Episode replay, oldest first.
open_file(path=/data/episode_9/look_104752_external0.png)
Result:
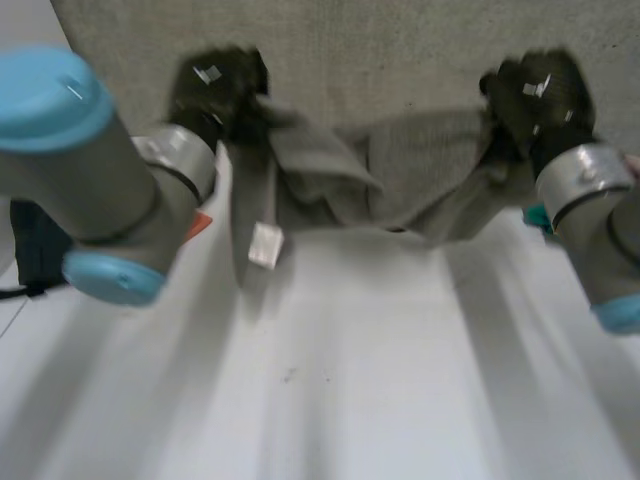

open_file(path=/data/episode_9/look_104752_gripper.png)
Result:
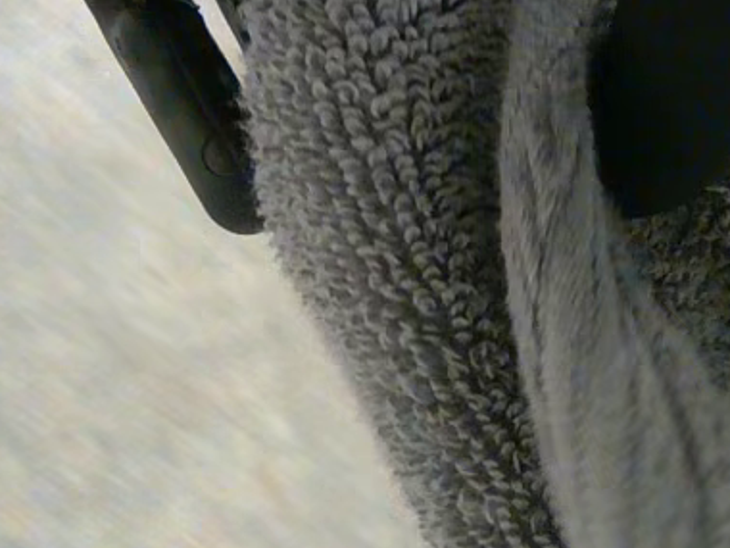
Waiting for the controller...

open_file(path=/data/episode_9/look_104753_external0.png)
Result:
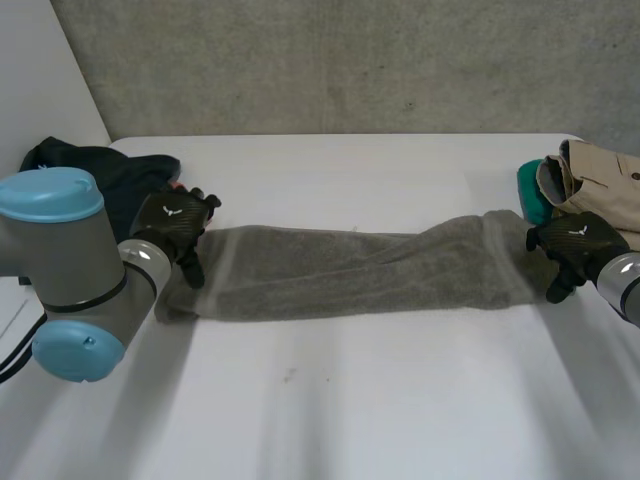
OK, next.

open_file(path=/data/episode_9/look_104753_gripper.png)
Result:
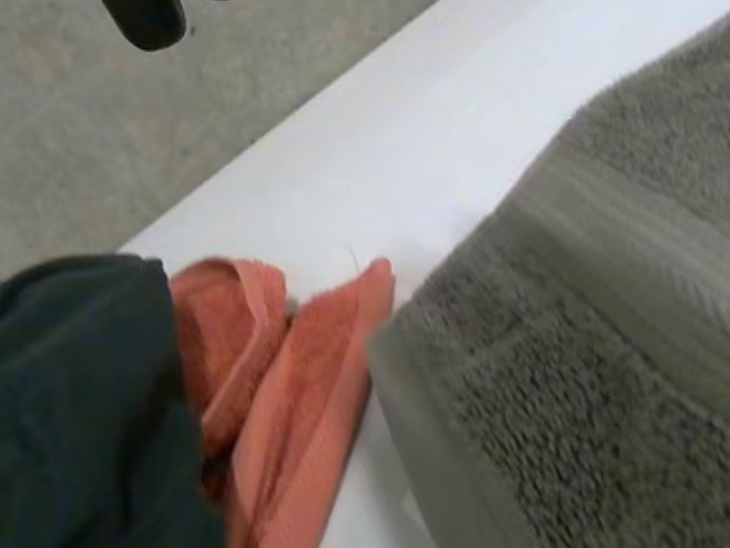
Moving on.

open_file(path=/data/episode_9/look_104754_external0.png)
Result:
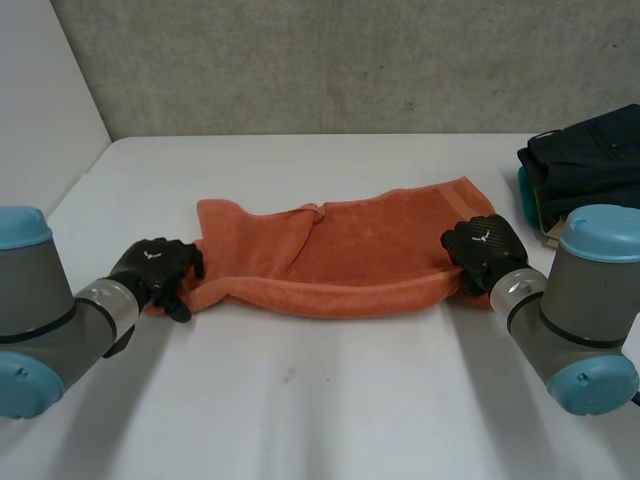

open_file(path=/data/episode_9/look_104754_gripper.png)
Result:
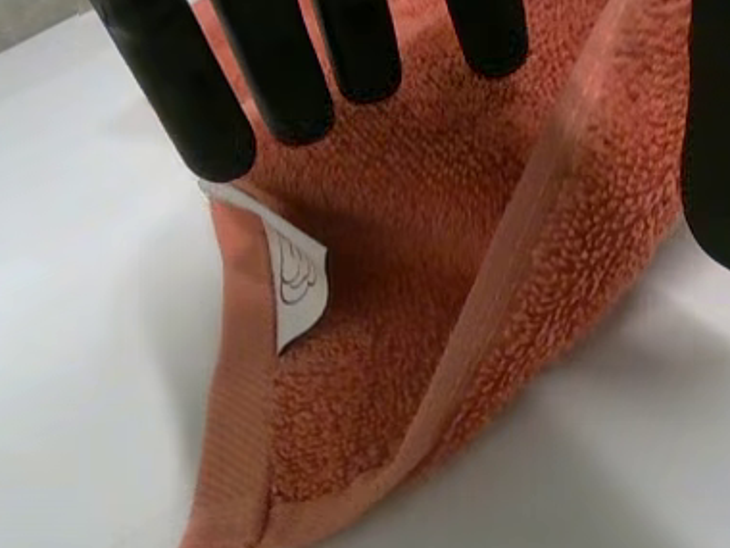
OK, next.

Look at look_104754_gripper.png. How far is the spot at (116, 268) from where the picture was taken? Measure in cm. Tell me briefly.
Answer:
It's roughly 33.8 centimetres from the lens.
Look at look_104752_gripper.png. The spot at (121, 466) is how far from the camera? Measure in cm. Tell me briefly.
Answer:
About 56.9 centimetres.
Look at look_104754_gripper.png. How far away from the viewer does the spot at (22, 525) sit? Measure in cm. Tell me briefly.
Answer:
The depth is 25.8 centimetres.
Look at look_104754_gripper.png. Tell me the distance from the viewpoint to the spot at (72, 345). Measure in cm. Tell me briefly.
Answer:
Roughly 31.2 centimetres.
